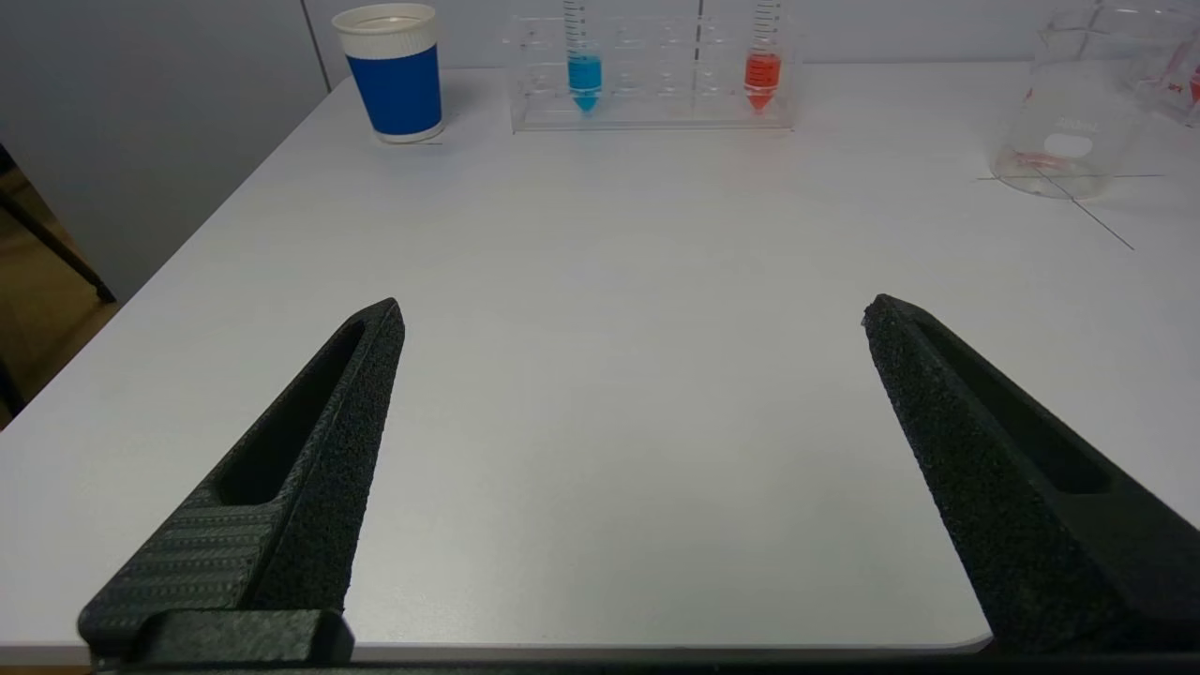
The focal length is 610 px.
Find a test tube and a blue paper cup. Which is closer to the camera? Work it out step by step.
Test tube: pixel (585, 67), depth ≈ 49.6 cm
Blue paper cup: pixel (389, 31), depth ≈ 44.6 cm
Compare the depths: 44.6 < 49.6
Closer to the camera: blue paper cup
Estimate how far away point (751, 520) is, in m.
0.24
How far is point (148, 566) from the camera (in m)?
0.07
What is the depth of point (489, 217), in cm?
41.7
